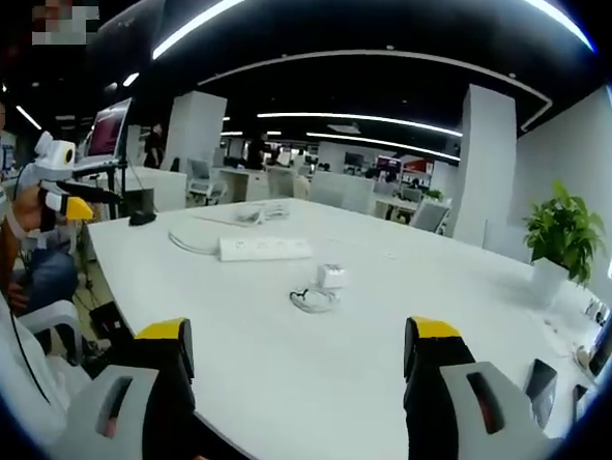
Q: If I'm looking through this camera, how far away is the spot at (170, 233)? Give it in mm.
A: 497
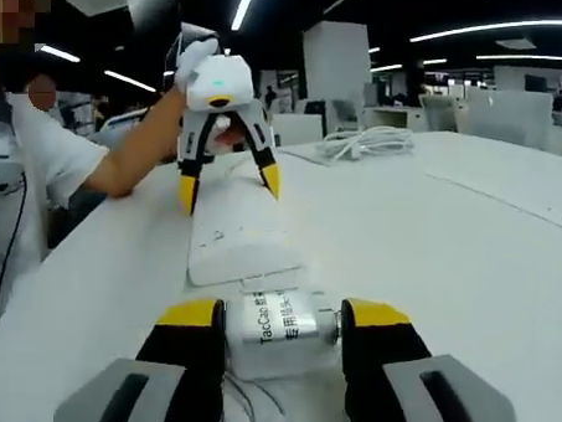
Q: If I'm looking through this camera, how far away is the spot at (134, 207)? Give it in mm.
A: 377
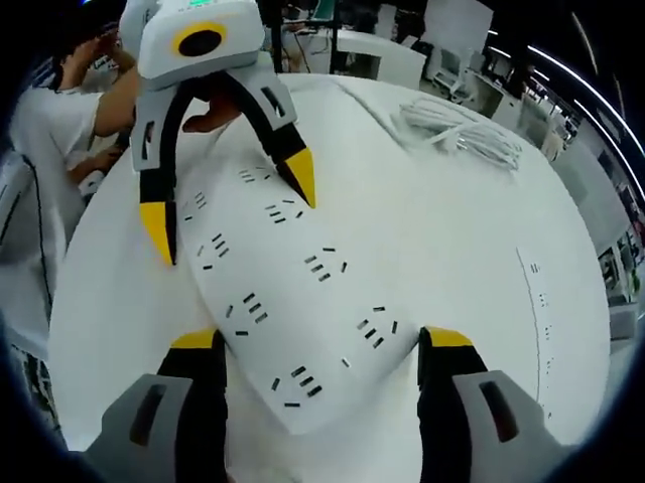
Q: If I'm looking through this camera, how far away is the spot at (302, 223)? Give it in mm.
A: 140
